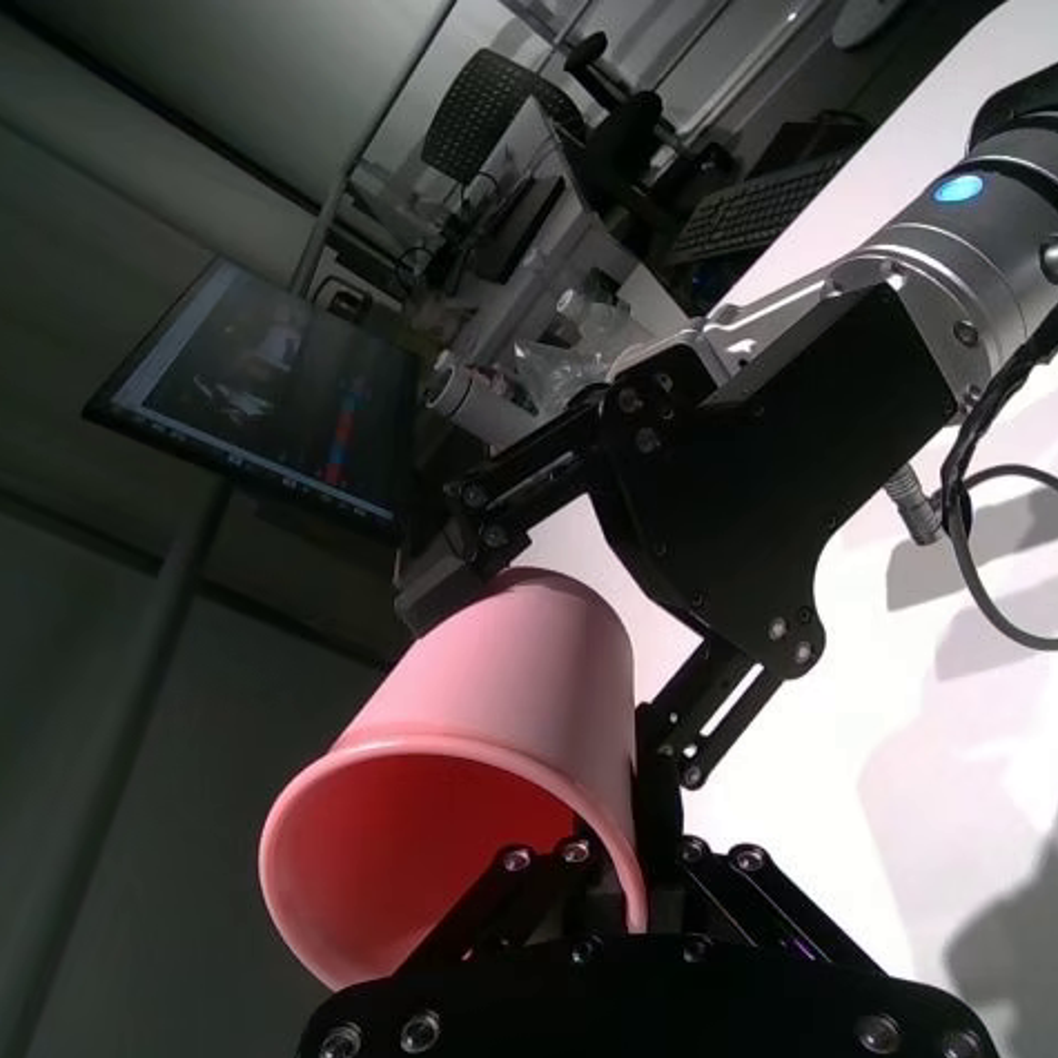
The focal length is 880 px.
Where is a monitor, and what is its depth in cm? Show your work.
Location: (252, 384)
Opposite edges: (147, 335), (410, 451)
Apparent size = sqrt((410 - 147)**2 + (451 - 335)**2) = 287 px
True size ~ 36.3 cm
Distance from the camera = focal length * true size / apparent size = 880 * 36.3 / 287 = 111.3 cm
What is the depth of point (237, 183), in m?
3.000
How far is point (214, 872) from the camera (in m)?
1.020
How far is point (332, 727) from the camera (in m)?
1.317
